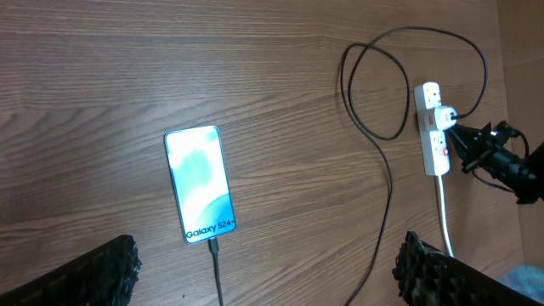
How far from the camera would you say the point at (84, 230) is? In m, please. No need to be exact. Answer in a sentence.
The camera's distance to the point at (84, 230) comes out to 0.33 meters.
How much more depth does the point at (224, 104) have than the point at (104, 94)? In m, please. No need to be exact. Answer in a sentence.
The camera's distance to the point at (224, 104) is greater than its distance to the point at (104, 94) by 0.07 meters.
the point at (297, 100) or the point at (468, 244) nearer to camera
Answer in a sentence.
The nearer to the camera, of the point at (297, 100) and the point at (468, 244), is the point at (297, 100).
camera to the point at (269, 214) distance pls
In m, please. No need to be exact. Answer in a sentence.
From where the picture was taken, the point at (269, 214) is about 0.45 meters away.
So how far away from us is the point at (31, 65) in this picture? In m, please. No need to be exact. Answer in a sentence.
The point at (31, 65) lies at roughly 0.31 meters from the camera.
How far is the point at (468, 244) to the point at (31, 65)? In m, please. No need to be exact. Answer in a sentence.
The estimated distance from the point at (31, 65) to the point at (468, 244) is 0.94 meters.
